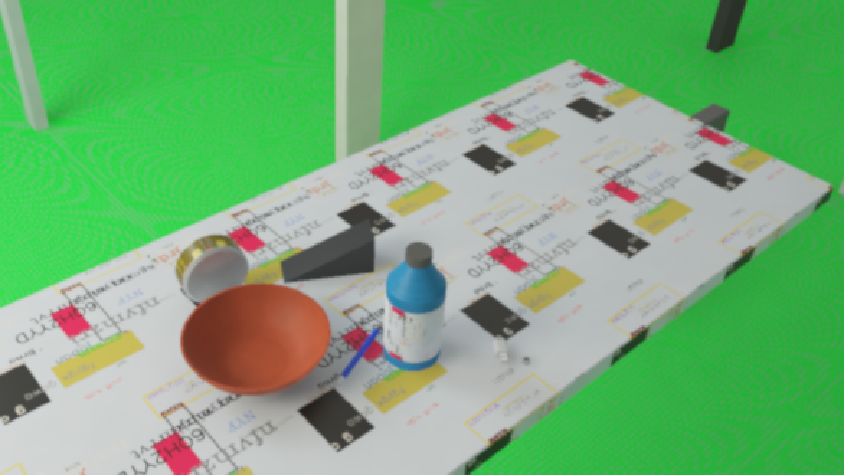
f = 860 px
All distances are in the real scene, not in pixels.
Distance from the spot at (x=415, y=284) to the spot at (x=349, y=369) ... 14 centimetres
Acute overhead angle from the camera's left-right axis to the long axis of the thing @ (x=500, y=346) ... 84°
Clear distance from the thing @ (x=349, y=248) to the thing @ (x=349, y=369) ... 10 centimetres
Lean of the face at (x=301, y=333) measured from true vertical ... 48°
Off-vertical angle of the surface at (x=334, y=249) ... 65°
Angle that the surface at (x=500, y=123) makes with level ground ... 0°
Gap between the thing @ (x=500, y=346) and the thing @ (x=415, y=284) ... 6 centimetres
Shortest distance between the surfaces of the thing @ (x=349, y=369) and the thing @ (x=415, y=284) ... 1 centimetre
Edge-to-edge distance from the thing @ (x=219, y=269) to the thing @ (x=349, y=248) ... 5 centimetres
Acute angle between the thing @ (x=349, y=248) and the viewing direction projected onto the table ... 73°
